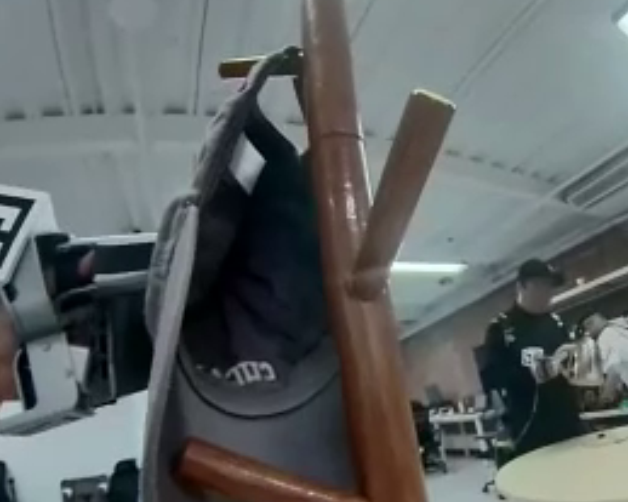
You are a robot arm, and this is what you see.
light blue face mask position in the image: not in the image
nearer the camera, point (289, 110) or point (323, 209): point (323, 209)
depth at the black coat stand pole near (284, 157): not visible
